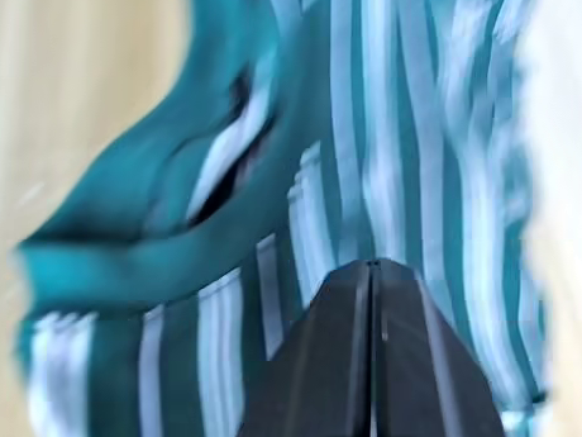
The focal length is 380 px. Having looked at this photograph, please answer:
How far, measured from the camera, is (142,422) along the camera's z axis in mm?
114

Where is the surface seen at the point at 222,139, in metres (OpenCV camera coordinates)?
(-0.026, -0.030, 0.154)

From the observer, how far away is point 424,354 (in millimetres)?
58

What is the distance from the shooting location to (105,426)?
109 millimetres

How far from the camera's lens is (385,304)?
0.219 ft

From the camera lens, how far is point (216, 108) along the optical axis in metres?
0.154

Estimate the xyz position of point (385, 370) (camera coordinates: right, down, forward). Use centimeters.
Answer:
(1.4, 2.3, 5.6)

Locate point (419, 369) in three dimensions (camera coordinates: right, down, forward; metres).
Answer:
(0.019, 0.023, 0.055)

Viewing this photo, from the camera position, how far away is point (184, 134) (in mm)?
148

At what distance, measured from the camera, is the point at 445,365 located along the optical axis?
5.7 centimetres

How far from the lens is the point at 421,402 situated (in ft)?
0.168

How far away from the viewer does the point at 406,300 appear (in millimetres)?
68
